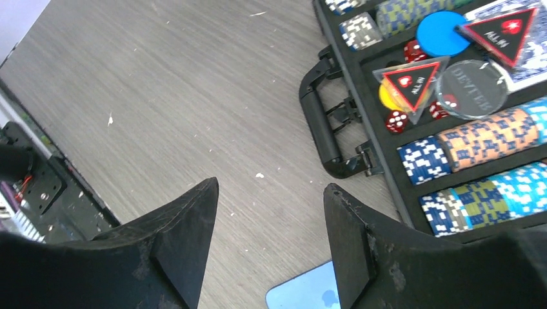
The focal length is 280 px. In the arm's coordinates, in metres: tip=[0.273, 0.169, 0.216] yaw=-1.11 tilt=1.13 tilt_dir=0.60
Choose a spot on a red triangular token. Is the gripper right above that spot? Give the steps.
Red triangular token: at (409, 80)
Where the gripper would land: (318, 206)
Gap right in the picture ≈ 0.103 m
Gap up in the picture ≈ 0.123 m
Picture right, in the arm's axes = (cos(yaw), sin(yaw)) = (cos(-1.11), sin(-1.11)) = (0.445, -0.896)
Picture up, in the arm's axes = (-sin(yaw), cos(yaw)) = (0.896, 0.445)
Move = gap right * picture right + gap up * picture up = 0.103 * (0.445, -0.896) + 0.123 * (0.896, 0.445) = (0.156, -0.038) m
Target = tip + move = (0.273, 0.169) + (0.156, -0.038) = (0.429, 0.131) m
Length of the move = sqrt(0.156^2 + (-0.038)^2) = 0.161 m
Lined up (within 0.02 m)? 0.161 >= 0.02, so no
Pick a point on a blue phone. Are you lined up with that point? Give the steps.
Blue phone: at (308, 292)
Where the gripper would land: (318, 206)
Gap right in the picture ≈ -0.014 m
Gap up in the picture ≈ -0.098 m
Picture right, in the arm's axes = (cos(yaw), sin(yaw)) = (cos(-1.11), sin(-1.11)) = (0.445, -0.896)
Picture up, in the arm's axes = (-sin(yaw), cos(yaw)) = (0.896, 0.445)
Move = gap right * picture right + gap up * picture up = -0.014 * (0.445, -0.896) + (-0.098) * (0.896, 0.445) = (-0.094, -0.031) m
Target = tip + move = (0.273, 0.169) + (-0.094, -0.031) = (0.179, 0.138) m
Length of the move = sqrt((-0.094)^2 + (-0.031)^2) = 0.099 m
Lined up (within 0.02 m)? 0.099 >= 0.02, so no
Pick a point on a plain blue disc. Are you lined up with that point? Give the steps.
Plain blue disc: at (441, 41)
Where the gripper would land: (318, 206)
Gap right in the picture ≈ 0.136 m
Gap up in the picture ≈ 0.157 m
Picture right, in the arm's axes = (cos(yaw), sin(yaw)) = (cos(-1.11), sin(-1.11)) = (0.445, -0.896)
Picture up, in the arm's axes = (-sin(yaw), cos(yaw)) = (0.896, 0.445)
Move = gap right * picture right + gap up * picture up = 0.136 * (0.445, -0.896) + 0.157 * (0.896, 0.445) = (0.201, -0.052) m
Target = tip + move = (0.273, 0.169) + (0.201, -0.052) = (0.474, 0.117) m
Length of the move = sqrt(0.201^2 + (-0.052)^2) = 0.208 m
Lined up (within 0.02 m)? 0.208 >= 0.02, so no
